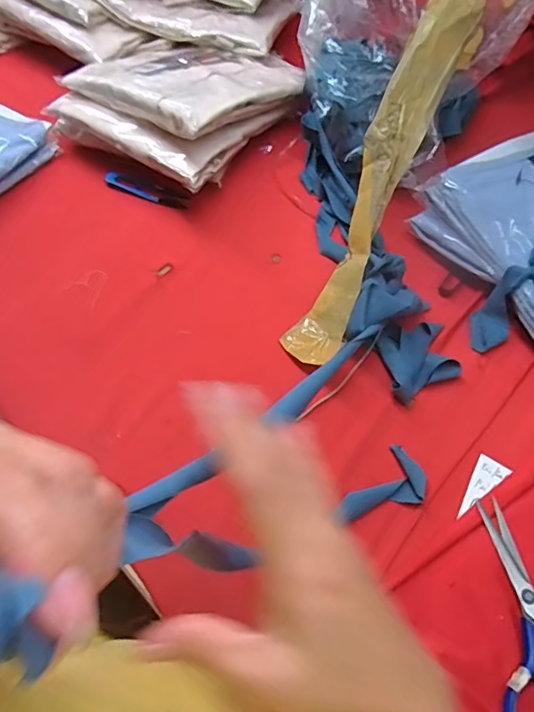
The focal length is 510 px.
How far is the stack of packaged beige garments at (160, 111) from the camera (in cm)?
60.4
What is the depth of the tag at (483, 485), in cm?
45.4
